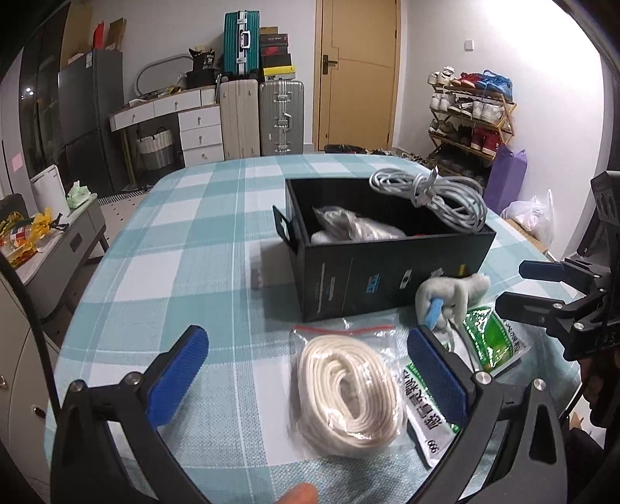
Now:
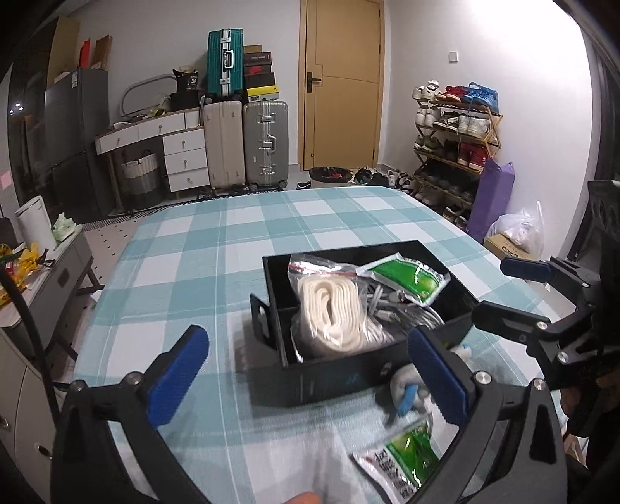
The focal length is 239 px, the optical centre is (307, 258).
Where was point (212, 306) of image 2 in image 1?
[231, 236]
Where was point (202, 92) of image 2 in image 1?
[219, 70]
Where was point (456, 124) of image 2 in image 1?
[470, 109]
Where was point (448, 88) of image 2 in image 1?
[463, 75]
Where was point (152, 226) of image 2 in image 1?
[170, 182]
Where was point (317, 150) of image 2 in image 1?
[332, 131]
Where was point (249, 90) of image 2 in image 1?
[265, 69]
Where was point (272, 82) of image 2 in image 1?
[289, 63]
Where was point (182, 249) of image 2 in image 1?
[202, 196]
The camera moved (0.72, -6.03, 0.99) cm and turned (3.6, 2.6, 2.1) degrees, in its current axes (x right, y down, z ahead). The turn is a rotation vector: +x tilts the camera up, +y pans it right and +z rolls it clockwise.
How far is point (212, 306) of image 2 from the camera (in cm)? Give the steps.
Same point in image 1: (231, 236)
Lens distortion: too large to triangulate
Depth by eye ≈ 25.8 cm
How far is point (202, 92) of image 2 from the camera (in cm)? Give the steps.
Same point in image 1: (219, 70)
Lens distortion: too large to triangulate
Depth by eye ≈ 137.4 cm
